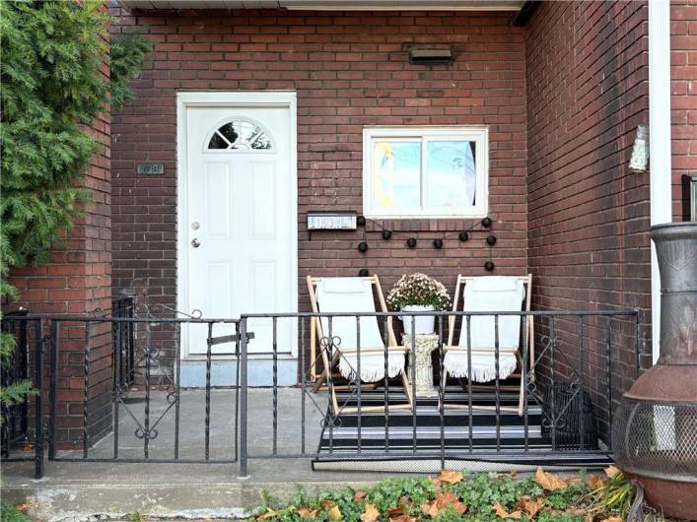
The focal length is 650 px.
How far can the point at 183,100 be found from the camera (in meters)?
5.30

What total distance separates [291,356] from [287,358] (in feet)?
0.13

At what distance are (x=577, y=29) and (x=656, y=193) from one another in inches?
62.2

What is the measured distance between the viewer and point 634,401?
270 cm

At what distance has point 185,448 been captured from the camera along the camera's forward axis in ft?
11.7

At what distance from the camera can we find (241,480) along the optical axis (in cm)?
308

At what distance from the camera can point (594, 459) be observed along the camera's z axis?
322 cm

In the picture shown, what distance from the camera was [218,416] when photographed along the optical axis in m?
4.34

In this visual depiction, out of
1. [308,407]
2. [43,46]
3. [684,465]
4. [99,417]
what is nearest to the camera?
[684,465]

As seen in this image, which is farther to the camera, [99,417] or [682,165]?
[99,417]

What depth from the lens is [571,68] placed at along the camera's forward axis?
4230 millimetres

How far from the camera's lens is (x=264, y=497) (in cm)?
302

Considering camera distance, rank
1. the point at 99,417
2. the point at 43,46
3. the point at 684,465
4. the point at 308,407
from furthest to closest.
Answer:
1. the point at 308,407
2. the point at 99,417
3. the point at 43,46
4. the point at 684,465

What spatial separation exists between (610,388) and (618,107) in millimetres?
1493

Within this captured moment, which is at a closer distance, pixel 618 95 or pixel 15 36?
pixel 15 36

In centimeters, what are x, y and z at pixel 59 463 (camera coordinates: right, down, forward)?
(-147, 103, 330)

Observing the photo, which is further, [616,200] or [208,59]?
[208,59]

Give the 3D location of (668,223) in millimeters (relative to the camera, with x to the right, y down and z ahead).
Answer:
(1425, -169, 2875)

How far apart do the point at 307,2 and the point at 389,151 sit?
1.34m

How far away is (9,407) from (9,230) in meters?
0.97

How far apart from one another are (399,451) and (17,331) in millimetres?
2108

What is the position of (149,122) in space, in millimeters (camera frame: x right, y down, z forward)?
(-1624, -1129, 5270)

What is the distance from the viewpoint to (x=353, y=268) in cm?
531
